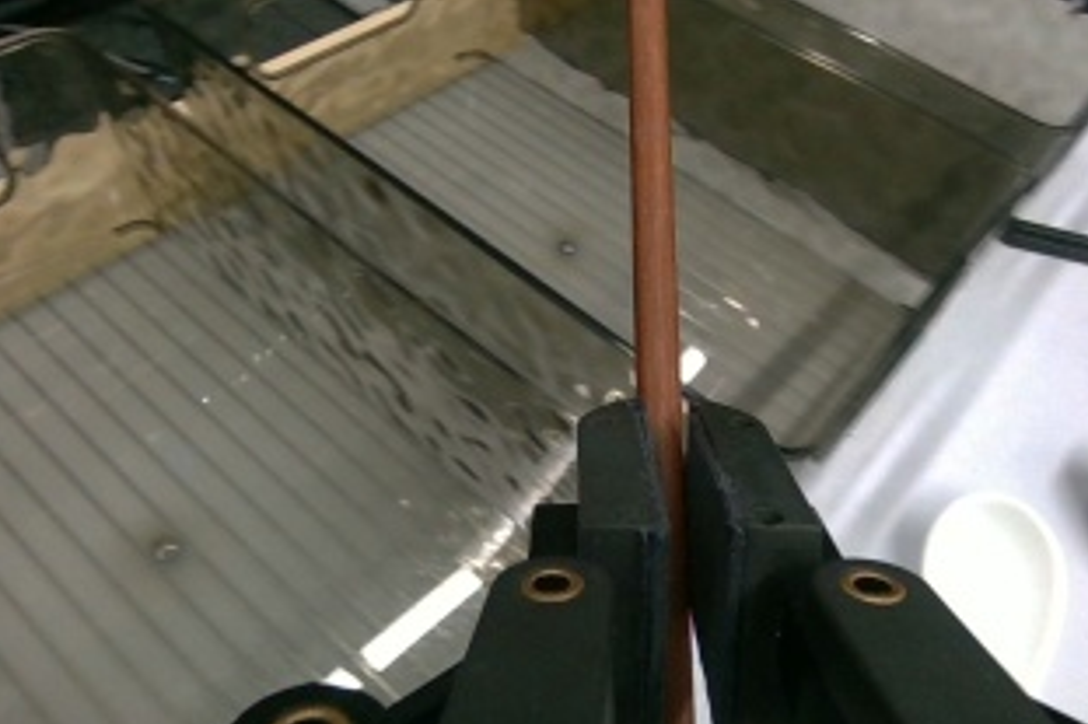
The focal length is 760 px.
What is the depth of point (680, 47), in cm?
30.4
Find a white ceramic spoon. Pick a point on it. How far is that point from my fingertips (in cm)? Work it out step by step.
Where the fingertips would meet: at (662, 466), depth ≈ 11.4 cm
White ceramic spoon: at (991, 550), depth ≈ 22.9 cm
Forward = object depth − fingertip depth = 22.9 − 11.4 = 11.5 cm
Right of the fingertips ≈ 11.0 cm
Down from the fingertips ≈ 3.3 cm
Total distance = √(forward² + right² + down²) = √(11.5² + 11.0² + 3.3²) = 16.3 cm
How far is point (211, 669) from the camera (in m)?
0.203
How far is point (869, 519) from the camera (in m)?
0.251
